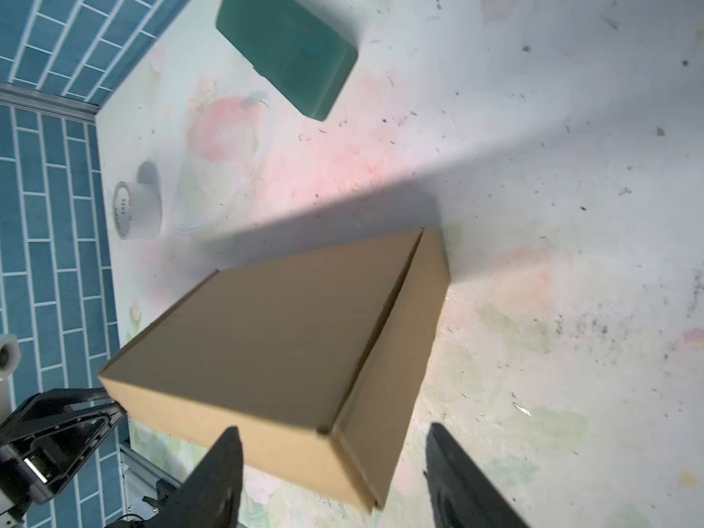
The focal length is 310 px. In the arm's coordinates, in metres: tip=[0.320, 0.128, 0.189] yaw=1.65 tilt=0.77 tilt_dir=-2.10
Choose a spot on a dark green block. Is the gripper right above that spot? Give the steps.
Dark green block: pixel (299, 54)
Going straight down, the gripper lands at: (479, 321)
Offset right in the picture ≈ -0.158 m
Offset up in the picture ≈ 0.225 m
Picture right, in the arm's axes = (cos(yaw), sin(yaw)) = (cos(1.65), sin(1.65)) = (-0.079, 0.997)
Picture up, in the arm's axes = (-sin(yaw), cos(yaw)) = (-0.997, -0.079)
Move = offset right × picture right + offset up × picture up = -0.158 × (-0.079, 0.997) + 0.225 × (-0.997, -0.079) = (-0.212, -0.175) m
Goal = tip + move = (0.320, 0.128) + (-0.212, -0.175) = (0.108, -0.047) m
Distance to move = √((-0.212)² + (-0.175)²) = 0.275 m
Lined up (within 0.02 m)? 0.275 ≥ 0.02, so no
